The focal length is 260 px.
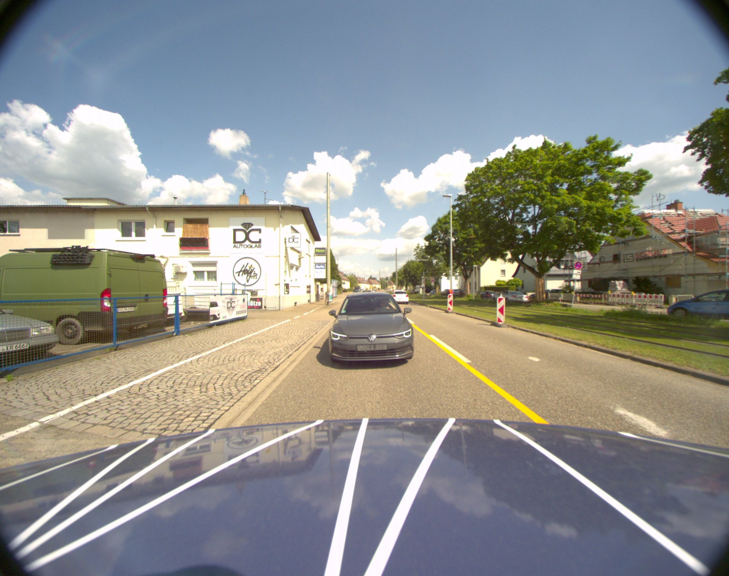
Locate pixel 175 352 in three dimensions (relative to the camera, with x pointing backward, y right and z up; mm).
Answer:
(-6585, -4888, -1587)

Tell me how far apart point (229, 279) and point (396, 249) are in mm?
38929

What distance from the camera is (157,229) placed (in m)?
17.9

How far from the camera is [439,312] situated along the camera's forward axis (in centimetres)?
1811

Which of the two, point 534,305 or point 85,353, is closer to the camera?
point 85,353

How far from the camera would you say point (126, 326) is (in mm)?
6312

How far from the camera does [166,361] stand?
227 inches

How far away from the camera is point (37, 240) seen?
17.9 meters

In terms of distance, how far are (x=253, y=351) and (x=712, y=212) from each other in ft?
154

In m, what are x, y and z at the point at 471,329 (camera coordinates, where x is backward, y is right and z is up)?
(-10.14, 4.18, -1.54)

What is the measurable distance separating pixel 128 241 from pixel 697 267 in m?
46.0

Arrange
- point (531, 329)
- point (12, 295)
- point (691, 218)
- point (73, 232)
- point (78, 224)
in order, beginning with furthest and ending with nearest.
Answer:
point (691, 218), point (73, 232), point (78, 224), point (531, 329), point (12, 295)

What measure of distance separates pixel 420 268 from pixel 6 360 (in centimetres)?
7014

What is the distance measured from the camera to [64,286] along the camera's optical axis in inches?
260

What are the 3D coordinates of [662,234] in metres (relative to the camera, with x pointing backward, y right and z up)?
(-25.29, 29.27, 5.61)

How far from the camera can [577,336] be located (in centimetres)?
896

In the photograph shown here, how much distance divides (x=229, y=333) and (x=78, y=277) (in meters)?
4.22

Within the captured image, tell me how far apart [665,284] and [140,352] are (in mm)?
39787

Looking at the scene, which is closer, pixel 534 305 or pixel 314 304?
pixel 534 305

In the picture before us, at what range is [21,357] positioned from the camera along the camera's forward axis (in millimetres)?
4800

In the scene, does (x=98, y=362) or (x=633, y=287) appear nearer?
(x=98, y=362)

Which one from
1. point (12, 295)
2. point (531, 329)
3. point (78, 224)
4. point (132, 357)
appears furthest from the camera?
point (78, 224)

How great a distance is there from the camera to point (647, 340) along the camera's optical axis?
27.0 ft
